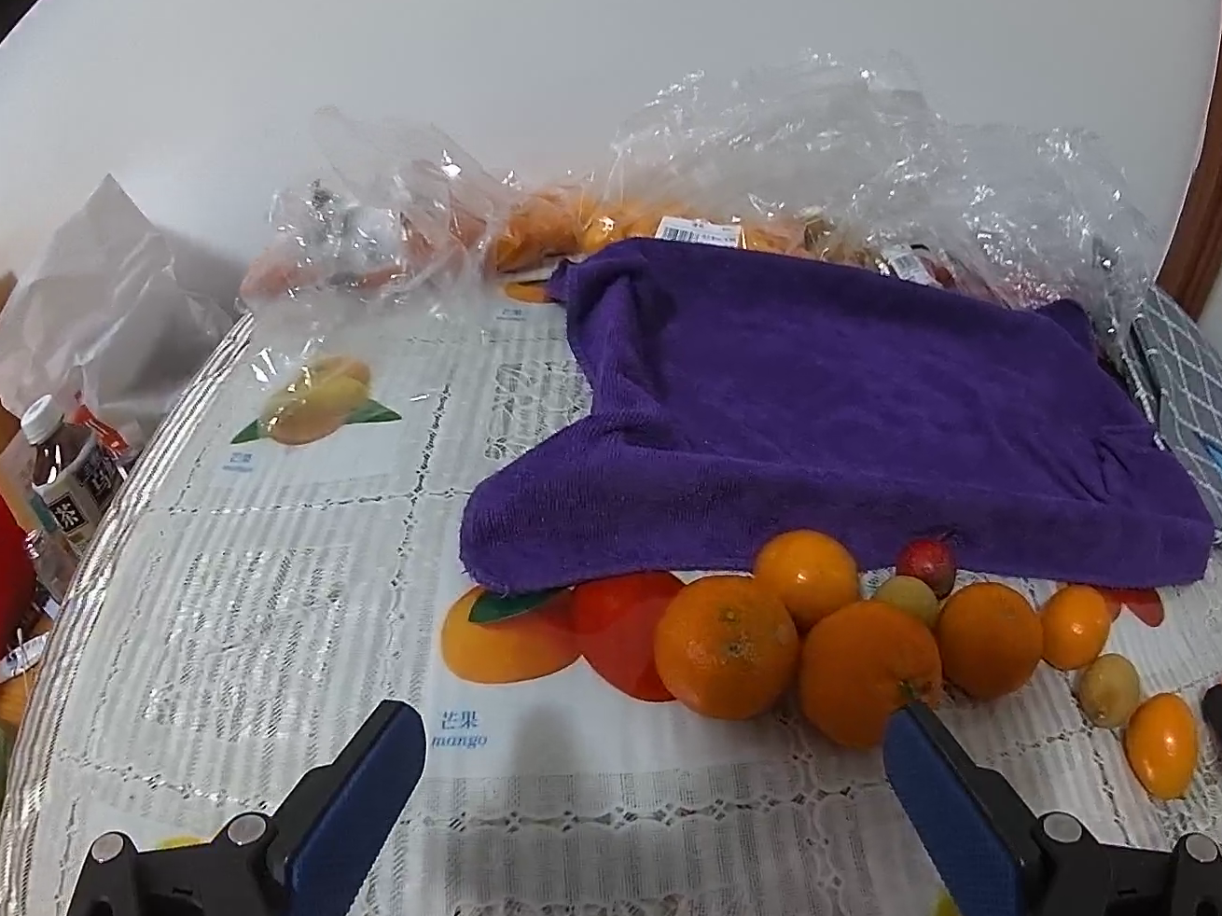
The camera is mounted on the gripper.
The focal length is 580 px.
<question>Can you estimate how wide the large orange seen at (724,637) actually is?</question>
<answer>4 cm</answer>
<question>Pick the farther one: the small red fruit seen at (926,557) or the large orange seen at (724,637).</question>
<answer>the small red fruit</answer>
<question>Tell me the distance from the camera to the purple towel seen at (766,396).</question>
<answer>27 cm</answer>
